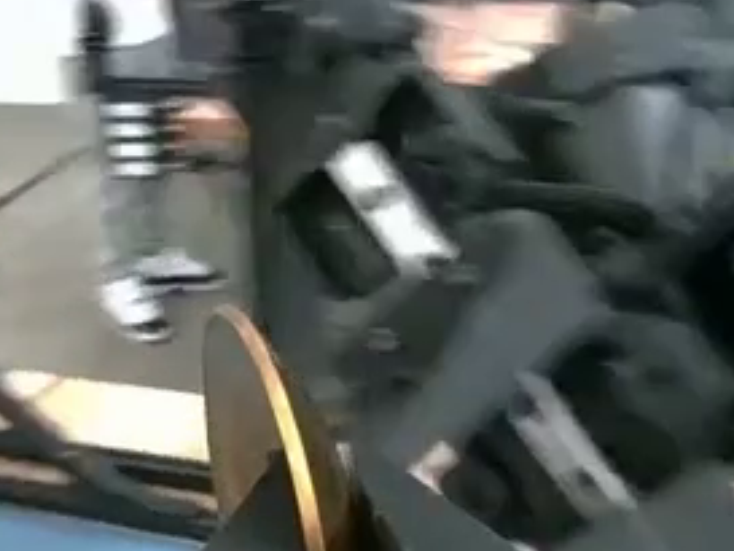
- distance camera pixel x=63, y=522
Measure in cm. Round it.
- approximately 69 centimetres
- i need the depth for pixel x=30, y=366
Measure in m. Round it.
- approximately 2.42 metres
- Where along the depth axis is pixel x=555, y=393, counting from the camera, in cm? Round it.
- approximately 20 centimetres
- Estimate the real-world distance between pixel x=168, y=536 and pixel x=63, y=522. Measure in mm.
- approximately 93 millimetres
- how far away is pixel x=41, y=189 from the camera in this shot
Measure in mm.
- approximately 3691 millimetres
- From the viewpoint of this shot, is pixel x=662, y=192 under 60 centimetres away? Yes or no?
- yes
